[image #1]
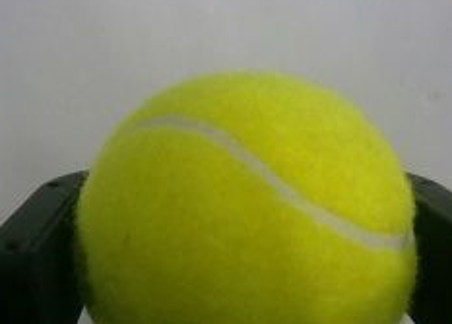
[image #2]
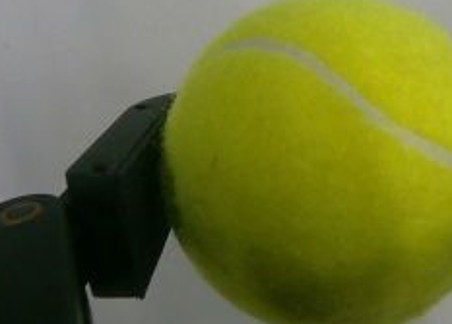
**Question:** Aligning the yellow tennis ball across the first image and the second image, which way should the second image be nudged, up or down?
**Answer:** Down

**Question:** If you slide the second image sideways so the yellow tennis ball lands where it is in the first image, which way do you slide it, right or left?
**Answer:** Left

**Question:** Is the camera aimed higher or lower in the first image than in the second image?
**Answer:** Higher

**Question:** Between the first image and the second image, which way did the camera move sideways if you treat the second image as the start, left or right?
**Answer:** Right

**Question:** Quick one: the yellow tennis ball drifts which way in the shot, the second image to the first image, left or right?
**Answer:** Left

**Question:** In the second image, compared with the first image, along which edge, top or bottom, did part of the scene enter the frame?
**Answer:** Bottom

